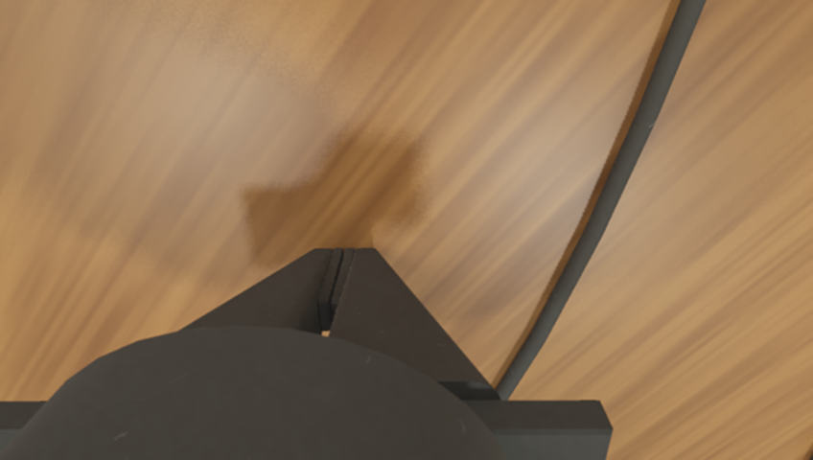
The gap from the gripper tips to the surface at (779, 27) is around 11.4 cm.
The alignment correction needed for the surface at (754, 124) in the tool frame is 10.0 cm to the right and 3.5 cm up.
With the gripper as reference, the surface at (782, 56) sits to the right.
In the pointing direction, the distance still to close between the jaws and the surface at (782, 56) is 0.6 cm.
